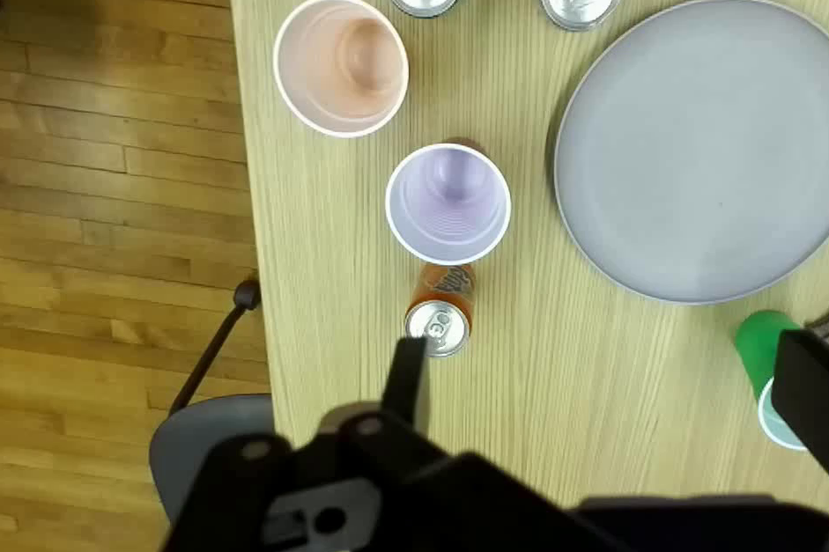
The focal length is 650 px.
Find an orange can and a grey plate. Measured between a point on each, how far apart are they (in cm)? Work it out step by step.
Orange can: pixel (438, 314), depth ≈ 53.0 cm
Grey plate: pixel (712, 145), depth ≈ 55.9 cm
Difference in the image plane ≈ 27.7 cm
Depth difference = 55.9 - 53.0 = 2.9 cm
Straight-line distance = sqrt(difference in the image plane^2 + depth difference^2) = sqrt(27.7^2 + 2.9^2) = 27.9 cm
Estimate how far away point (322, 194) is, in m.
0.60
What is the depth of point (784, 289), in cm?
60.7
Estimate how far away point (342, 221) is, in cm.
60.8
